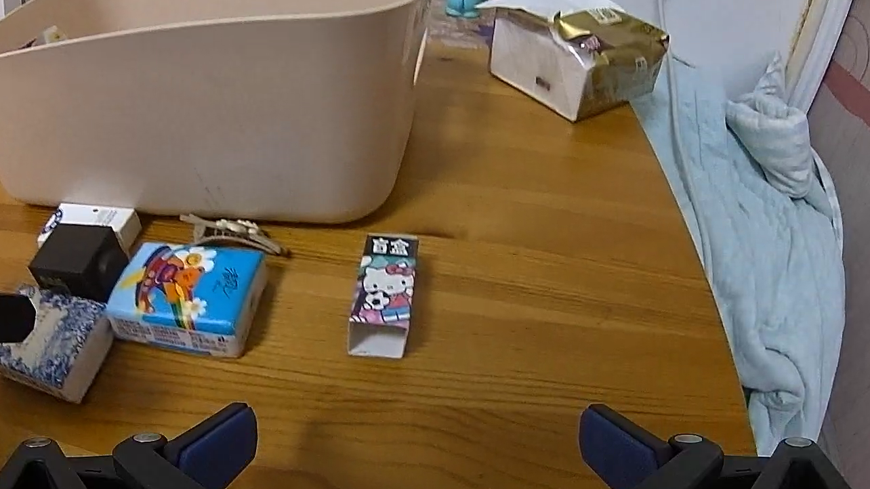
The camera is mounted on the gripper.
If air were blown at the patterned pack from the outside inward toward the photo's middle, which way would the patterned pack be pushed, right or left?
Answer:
right
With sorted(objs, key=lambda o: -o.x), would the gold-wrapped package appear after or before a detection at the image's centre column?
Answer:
before
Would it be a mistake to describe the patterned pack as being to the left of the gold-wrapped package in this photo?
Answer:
no
